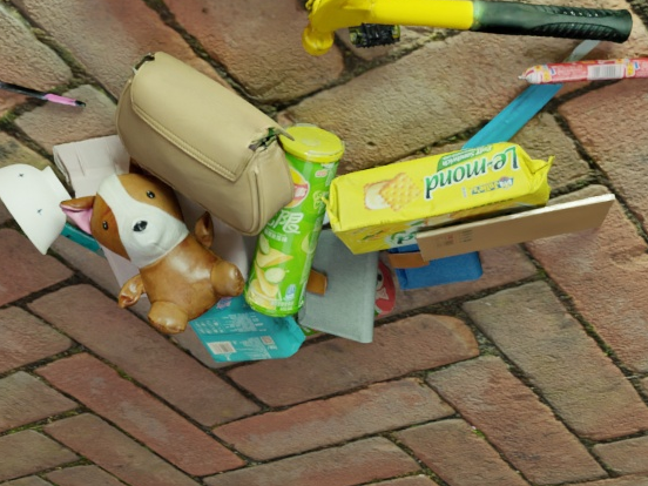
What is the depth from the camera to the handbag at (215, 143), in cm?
110.7
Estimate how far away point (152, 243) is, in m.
1.123
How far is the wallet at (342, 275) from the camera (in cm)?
128.9
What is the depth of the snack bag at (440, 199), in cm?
114.7
